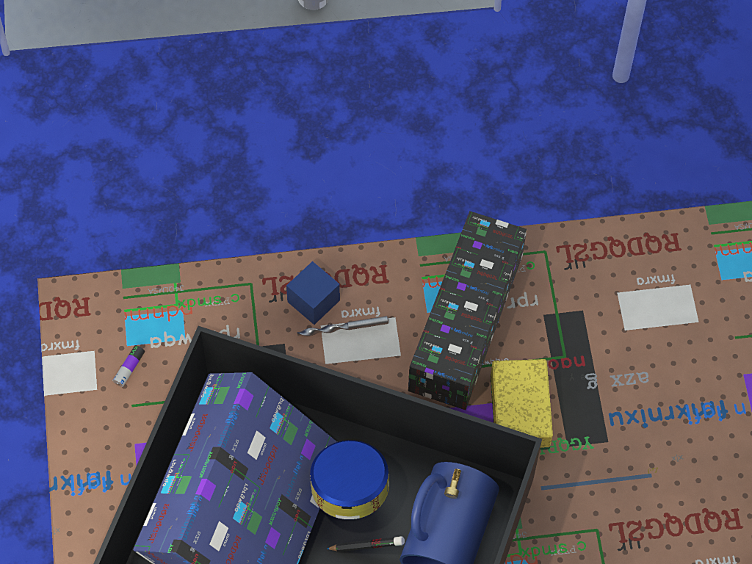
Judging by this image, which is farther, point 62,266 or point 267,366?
point 62,266

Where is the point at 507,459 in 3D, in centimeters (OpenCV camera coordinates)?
(14.7, 19.8, 222.2)

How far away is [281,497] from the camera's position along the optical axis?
2152mm

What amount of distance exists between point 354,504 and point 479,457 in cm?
18.4

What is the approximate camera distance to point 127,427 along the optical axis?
2.285m

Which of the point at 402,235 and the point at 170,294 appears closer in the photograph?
the point at 170,294

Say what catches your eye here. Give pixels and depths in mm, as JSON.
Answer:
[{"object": "can", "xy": [349, 479], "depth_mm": 2148}, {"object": "sponge", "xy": [522, 397], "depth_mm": 2262}]

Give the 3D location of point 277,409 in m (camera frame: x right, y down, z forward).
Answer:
(-0.106, 0.138, 2.155)

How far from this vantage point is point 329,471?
2.156 metres

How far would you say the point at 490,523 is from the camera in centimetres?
223.3

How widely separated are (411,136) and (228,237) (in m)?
0.346

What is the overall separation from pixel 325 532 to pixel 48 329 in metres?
0.412

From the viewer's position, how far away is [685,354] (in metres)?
2.332

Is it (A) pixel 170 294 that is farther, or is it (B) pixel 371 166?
(B) pixel 371 166

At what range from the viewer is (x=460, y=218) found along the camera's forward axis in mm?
3169

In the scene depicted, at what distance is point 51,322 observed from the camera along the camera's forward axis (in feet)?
7.690

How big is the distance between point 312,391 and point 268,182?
0.996m

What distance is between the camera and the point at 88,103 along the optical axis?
325.9 cm
